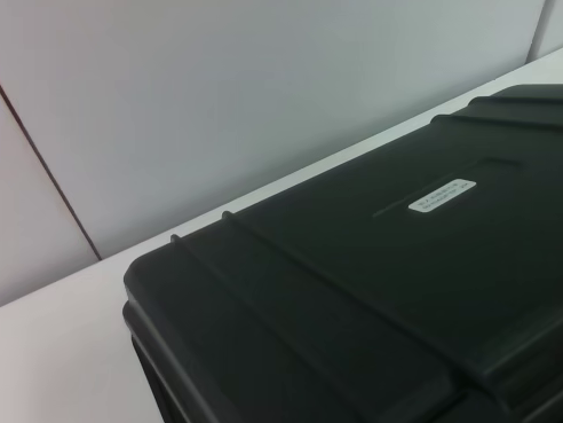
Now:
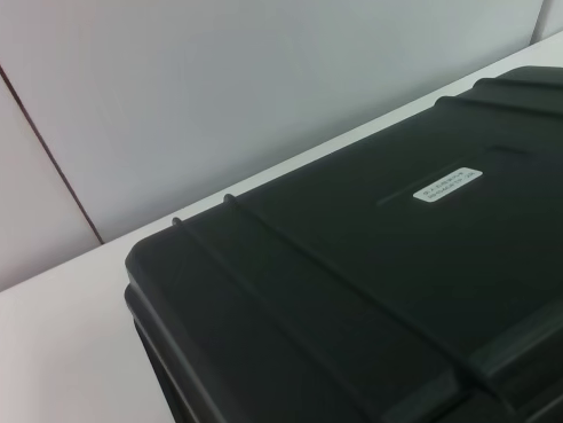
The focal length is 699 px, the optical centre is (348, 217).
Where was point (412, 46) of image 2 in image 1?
[409, 64]
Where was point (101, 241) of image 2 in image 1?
[99, 257]
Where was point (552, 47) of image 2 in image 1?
[547, 65]
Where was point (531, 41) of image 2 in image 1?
[527, 60]
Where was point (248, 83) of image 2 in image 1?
[246, 101]
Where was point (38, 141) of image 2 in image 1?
[37, 159]
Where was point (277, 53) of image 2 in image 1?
[274, 72]
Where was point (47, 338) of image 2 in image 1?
[44, 354]
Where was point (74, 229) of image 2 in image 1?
[73, 246]
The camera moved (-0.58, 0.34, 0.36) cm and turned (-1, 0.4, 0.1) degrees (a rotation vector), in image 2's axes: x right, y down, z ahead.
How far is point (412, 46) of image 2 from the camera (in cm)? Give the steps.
Match in image 1: (409, 64)
Lens distortion: small
Corrected for the turn = (409, 64) rotated by (1, -0.4, -0.1) degrees = (404, 51)
Disparity in x = 404 - 412 = -8 px, too small to triangulate
Depth ≈ 51.3 cm
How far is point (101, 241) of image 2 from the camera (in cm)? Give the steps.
Match in image 1: (99, 257)
Lens distortion: small
Corrected for the turn = (99, 257) rotated by (1, -0.4, -0.1) degrees = (94, 245)
Disparity in x = 94 - 101 = -7 px, too small to triangulate
Depth ≈ 48.9 cm
